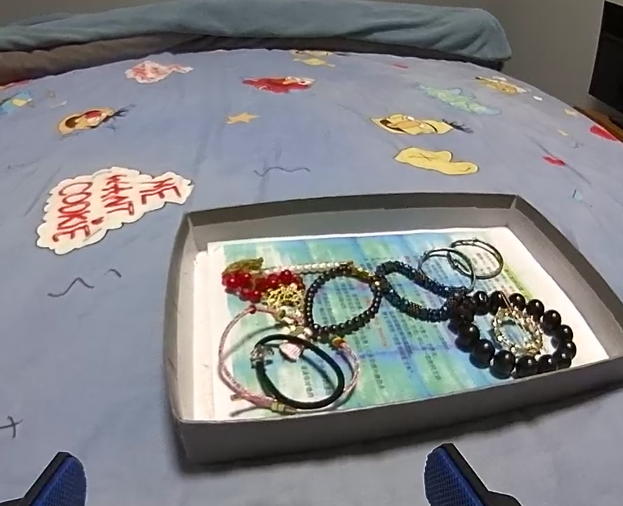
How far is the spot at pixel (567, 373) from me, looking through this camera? The camera is 199 mm from the spot at pixel (567, 373).
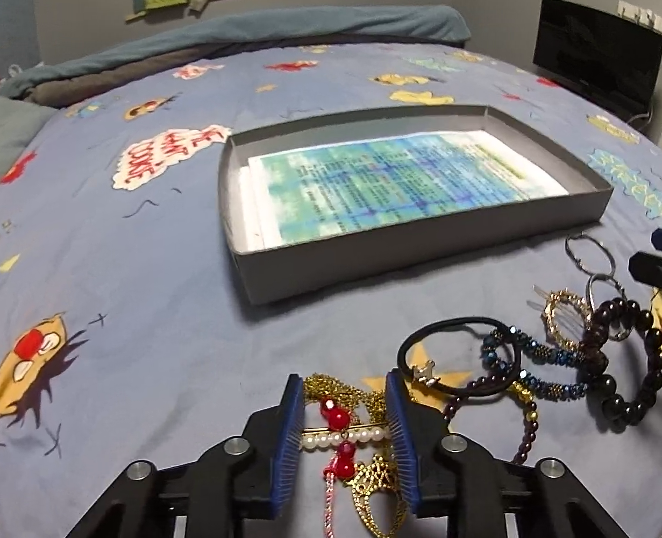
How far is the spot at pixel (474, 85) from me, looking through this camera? The camera is 540 mm from the spot at pixel (474, 85).
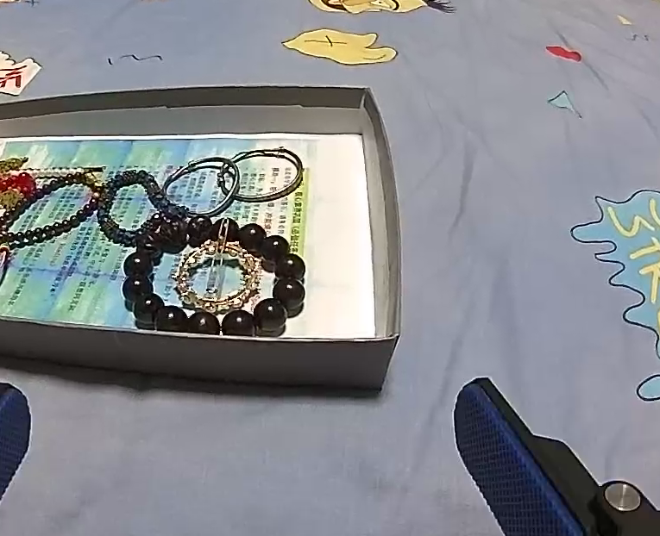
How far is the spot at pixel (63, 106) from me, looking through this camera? The camera is 319 mm from the spot at pixel (63, 106).
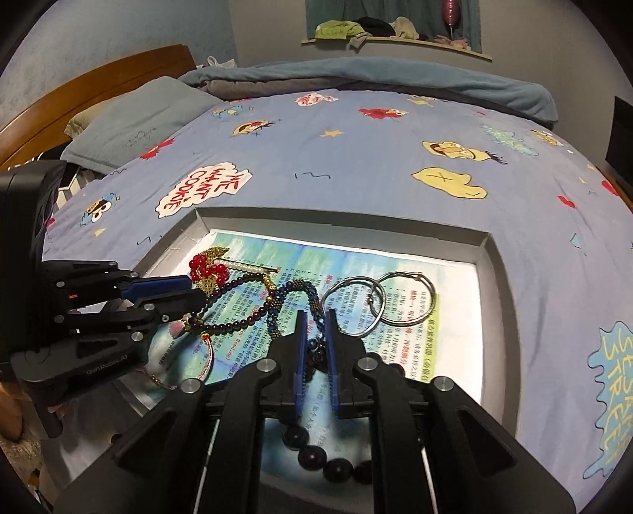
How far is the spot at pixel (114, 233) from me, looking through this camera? The camera is 303 mm from the spot at pixel (114, 233).
